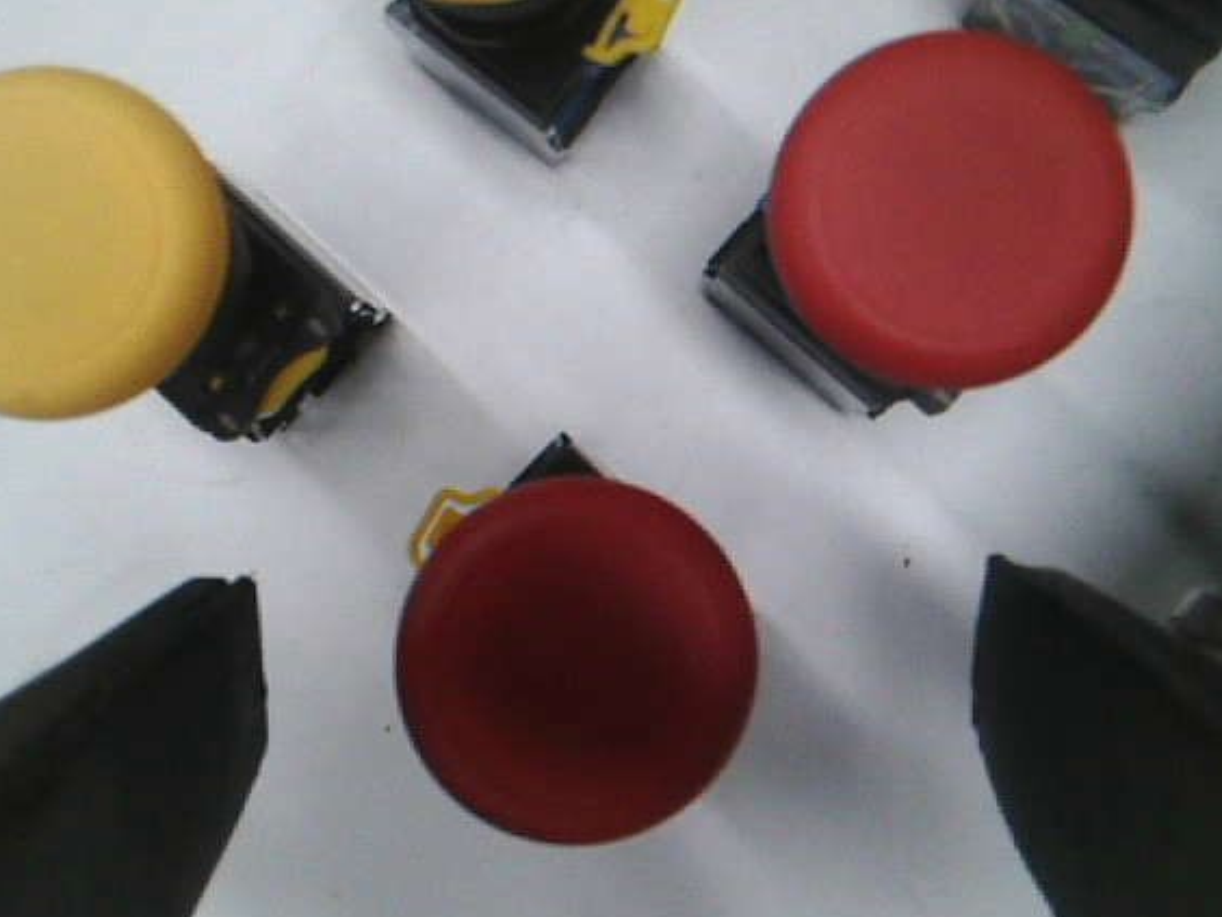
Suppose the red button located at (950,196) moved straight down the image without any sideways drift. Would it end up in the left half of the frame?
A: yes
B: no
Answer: B
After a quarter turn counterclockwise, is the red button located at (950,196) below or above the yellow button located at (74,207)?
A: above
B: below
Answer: A
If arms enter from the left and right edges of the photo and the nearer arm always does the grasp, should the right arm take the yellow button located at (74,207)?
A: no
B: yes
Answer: A
